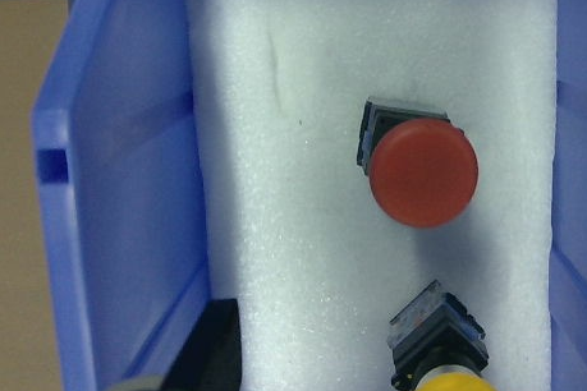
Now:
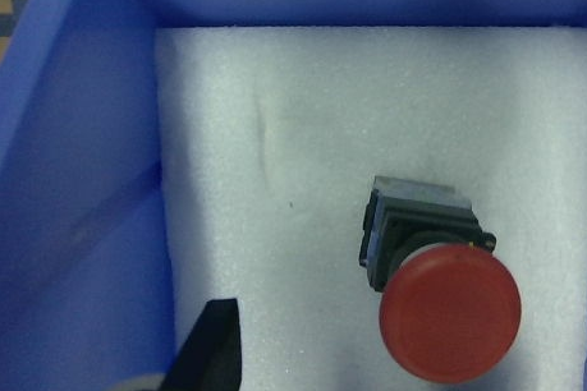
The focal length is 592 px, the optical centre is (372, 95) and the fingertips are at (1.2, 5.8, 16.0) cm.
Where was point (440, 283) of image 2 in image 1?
[414, 145]
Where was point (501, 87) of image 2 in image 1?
[471, 21]
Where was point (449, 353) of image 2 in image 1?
[421, 199]
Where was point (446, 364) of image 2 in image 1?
[420, 208]
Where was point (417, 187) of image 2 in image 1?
[403, 103]
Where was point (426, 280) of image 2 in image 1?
[404, 144]
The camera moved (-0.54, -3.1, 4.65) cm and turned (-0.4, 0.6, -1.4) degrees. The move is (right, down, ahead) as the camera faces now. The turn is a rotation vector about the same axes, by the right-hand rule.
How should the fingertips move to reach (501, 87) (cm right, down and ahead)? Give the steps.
Same point in image 1: (471, 21)
Lens distortion: small
Corrected for the turn = (471, 21) rotated by (0.4, -0.6, 1.4) degrees = (467, 19)
Disparity in y = 19 - 87 = -68 px
Pixels from centre = 19 - 95 = -76 px
Depth = (focal length · move down - pixels from centre · move ahead) / disparity = (592 · (-3.1) - (-76) · 4.65) / (-68) = (-1835.2 - (-353.4)) / (-68) = -1481.8 / (-68) = 21.8 cm
Right of the camera = (x - centre x) · depth / focal length = (501 - 372) · 21.8 / 592 = 4.8 cm
Down from the camera = (y - centre y) · depth / focal length = (87 - 95) · 21.8 / 592 = -0.3 cm
From the fingertips = (right, down, depth) - fingertips = (4.8, -0.3, 21.8) - (1.2, 5.8, 16.0) = (3.6, -6.1, 5.8) cm
Would closing now pinch that exact spot? no
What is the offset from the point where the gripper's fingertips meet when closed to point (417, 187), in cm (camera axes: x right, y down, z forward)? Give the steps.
Same point in image 1: (403, 103)
Lens distortion: small
Corrected for the turn = (403, 103) rotated by (0.4, -0.6, 1.4) degrees = (397, 100)
Disparity in y = 100 - 187 = -87 px
Pixels from centre = 100 - 95 = 5 px
Depth = (focal length · move down - pixels from centre · move ahead) / disparity = (592 · (-3.1) - 5 · 4.65) / (-87) = (-1835.2 - 23.25) / (-87) = -1858.45 / (-87) = 21.4 cm
Right of the camera = (x - centre x) · depth / focal length = (417 - 372) · 21.4 / 592 = 1.6 cm
Down from the camera = (y - centre y) · depth / focal length = (187 - 95) · 21.4 / 592 = 3.3 cm
From the fingertips = (right, down, depth) - fingertips = (1.6, 3.3, 21.4) - (1.2, 5.8, 16.0) = (0.4, -2.5, 5.4) cm
Would closing now pinch that exact spot? no
